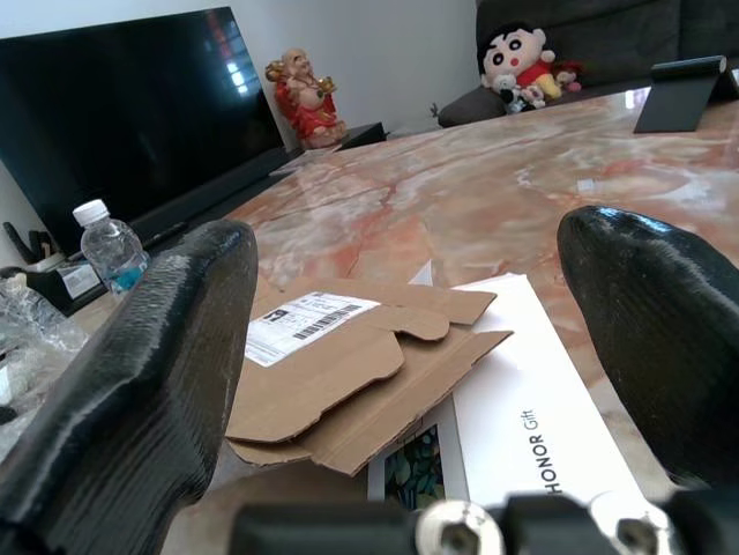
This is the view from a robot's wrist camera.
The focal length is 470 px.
what depth is point (443, 408) at
No need to be exact.
Answer:
That's 216 mm.
Nearer to camera: point (377, 356), or point (586, 296)?
Answer:
That would be point (586, 296).
Which is farther out, point (371, 442) or point (575, 245)?
Answer:
point (371, 442)
